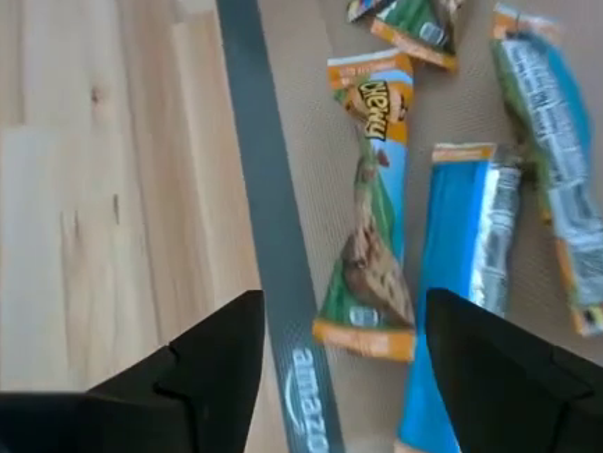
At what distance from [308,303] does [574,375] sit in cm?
14.3

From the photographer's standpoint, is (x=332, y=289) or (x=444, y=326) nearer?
(x=444, y=326)

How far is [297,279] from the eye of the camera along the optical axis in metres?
0.206

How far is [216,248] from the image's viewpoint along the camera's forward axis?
22.2 centimetres

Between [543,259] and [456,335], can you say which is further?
[543,259]

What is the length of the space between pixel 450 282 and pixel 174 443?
0.449ft

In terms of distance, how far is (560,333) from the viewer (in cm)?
17.1

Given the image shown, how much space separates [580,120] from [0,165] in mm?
313

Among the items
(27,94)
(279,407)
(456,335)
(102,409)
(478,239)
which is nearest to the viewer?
(102,409)

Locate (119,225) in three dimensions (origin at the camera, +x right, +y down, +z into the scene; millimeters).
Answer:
(-98, -1, 243)

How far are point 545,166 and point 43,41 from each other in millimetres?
311

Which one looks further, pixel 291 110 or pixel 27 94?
pixel 27 94

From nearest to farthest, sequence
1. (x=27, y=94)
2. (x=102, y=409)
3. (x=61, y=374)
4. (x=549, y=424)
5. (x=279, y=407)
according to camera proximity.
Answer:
1. (x=102, y=409)
2. (x=549, y=424)
3. (x=279, y=407)
4. (x=61, y=374)
5. (x=27, y=94)

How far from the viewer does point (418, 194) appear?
0.201 meters

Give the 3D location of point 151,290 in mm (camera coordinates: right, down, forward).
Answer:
(-75, 32, 226)

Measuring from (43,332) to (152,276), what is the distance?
0.070 metres

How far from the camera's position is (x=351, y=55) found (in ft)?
0.754

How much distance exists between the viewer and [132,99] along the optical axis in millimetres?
264

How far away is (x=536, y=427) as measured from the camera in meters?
0.063

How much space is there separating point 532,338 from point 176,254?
0.600 ft

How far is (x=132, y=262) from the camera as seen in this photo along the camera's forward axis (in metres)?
0.234

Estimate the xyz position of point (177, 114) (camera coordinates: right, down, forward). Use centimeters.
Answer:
(-6.9, -6.2, 25.1)

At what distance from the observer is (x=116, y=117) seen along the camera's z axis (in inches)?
10.38
